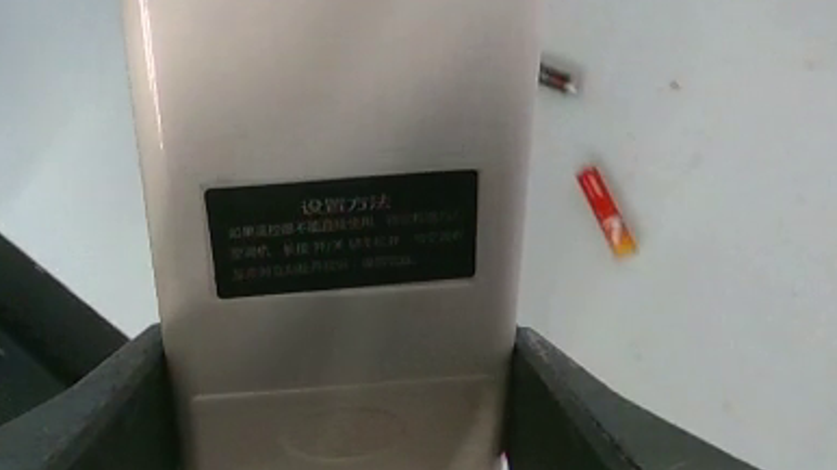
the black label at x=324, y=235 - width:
15 millimetres
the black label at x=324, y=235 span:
36 millimetres
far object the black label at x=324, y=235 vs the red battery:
the red battery
